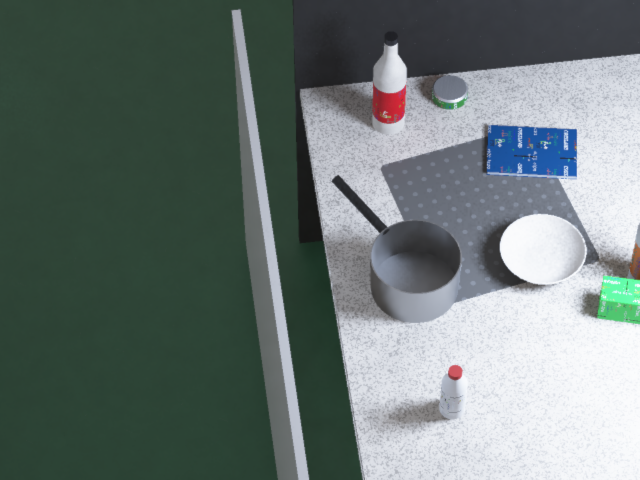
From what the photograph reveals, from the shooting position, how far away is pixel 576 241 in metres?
4.543

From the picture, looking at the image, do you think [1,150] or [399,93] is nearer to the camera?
[399,93]

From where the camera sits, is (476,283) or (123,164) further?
(123,164)

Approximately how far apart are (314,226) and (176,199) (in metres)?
0.402

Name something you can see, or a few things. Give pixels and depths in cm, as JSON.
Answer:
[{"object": "bowl", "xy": [543, 249], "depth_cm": 456.4}, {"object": "pot", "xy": [410, 265], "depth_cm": 454.1}]

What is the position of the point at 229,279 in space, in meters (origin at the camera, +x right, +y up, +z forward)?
(-0.235, -0.103, 5.287)

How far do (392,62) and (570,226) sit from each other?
1.785ft

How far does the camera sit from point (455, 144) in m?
4.751

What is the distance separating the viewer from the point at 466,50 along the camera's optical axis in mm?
4820

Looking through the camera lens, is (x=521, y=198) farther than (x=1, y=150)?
No

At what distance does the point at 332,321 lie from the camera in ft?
17.083

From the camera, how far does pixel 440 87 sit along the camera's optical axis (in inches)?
189.30

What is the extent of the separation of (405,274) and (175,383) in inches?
33.24

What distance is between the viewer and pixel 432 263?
4.544 meters

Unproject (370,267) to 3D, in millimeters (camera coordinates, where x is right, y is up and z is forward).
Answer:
(110, -60, 4440)

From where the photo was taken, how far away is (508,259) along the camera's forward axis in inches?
178.11

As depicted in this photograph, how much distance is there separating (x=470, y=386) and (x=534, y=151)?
658mm

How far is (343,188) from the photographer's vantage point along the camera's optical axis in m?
4.502
